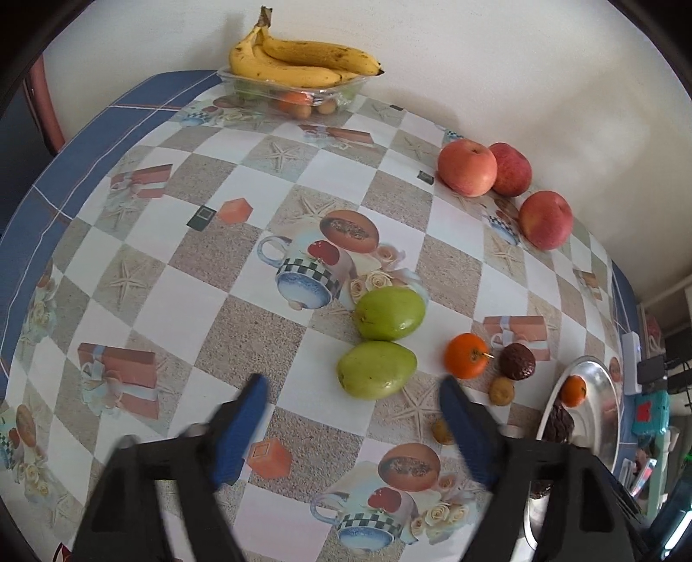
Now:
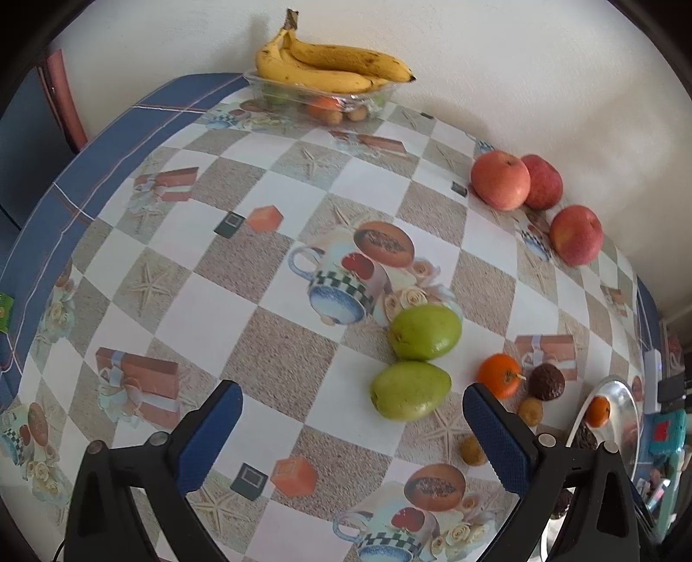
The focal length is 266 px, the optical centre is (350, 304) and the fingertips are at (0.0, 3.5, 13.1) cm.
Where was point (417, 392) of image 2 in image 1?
[382, 370]
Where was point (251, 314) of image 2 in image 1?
[222, 302]
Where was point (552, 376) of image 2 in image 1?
[521, 355]
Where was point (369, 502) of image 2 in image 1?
[344, 482]
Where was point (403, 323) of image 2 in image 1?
[368, 305]
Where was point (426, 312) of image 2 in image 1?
[388, 294]
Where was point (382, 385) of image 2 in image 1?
[348, 365]
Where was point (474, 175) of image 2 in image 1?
[440, 163]
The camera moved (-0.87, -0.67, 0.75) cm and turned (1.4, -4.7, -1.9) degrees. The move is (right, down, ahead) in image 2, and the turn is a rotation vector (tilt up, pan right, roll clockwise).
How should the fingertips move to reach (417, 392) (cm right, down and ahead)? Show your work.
Same point in image 1: (382, 370)
Lens distortion: too large to triangulate
Depth by eye ≈ 14.2 cm
Right of the camera ≈ 3.8 cm
Down from the camera ≈ 5.0 cm
Offset = (right, down, depth) − fingertips = (3.8, 5.0, 14.2) − (0.0, 3.5, 13.1) = (3.8, 1.5, 1.1) cm
Between the fingers? maybe
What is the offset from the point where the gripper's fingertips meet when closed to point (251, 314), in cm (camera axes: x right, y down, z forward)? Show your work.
Same point in image 1: (222, 302)
Lens distortion: small
Corrected for the turn = (222, 302) rotated by (-1.4, 4.7, 1.9) degrees = (248, 305)
Disparity in y = 305 − 314 = -9 px, too small to triangulate
Depth by eye ≈ 17.8 cm
Right of the camera ≈ -7.0 cm
Down from the camera ≈ 0.7 cm
Offset = (right, down, depth) − fingertips = (-7.0, 0.7, 17.8) − (0.0, 3.5, 13.1) = (-7.0, -2.8, 4.7) cm
Between the fingers? no
